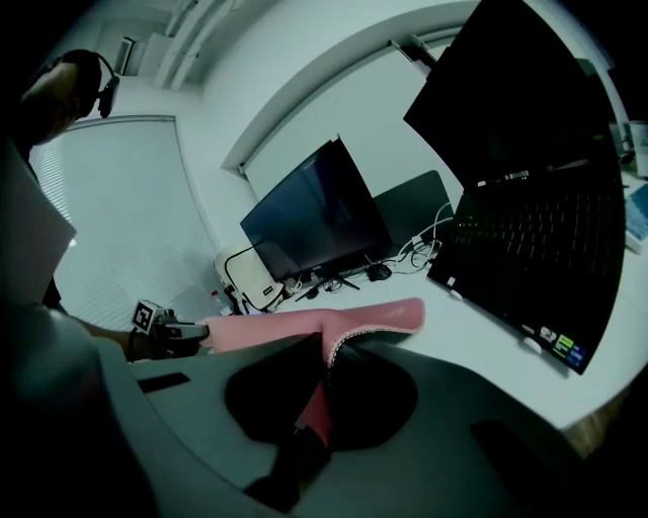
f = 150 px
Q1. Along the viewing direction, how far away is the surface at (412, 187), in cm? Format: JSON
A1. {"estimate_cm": 47.5}

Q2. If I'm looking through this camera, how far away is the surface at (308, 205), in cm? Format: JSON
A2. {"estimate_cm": 51.7}

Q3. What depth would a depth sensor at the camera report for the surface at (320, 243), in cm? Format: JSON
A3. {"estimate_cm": 56.4}

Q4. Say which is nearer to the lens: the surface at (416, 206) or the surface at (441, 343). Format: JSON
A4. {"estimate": "surface at (441, 343)"}

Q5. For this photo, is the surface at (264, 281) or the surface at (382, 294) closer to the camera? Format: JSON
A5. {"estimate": "surface at (382, 294)"}

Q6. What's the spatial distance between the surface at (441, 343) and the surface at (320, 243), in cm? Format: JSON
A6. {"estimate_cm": 46.7}

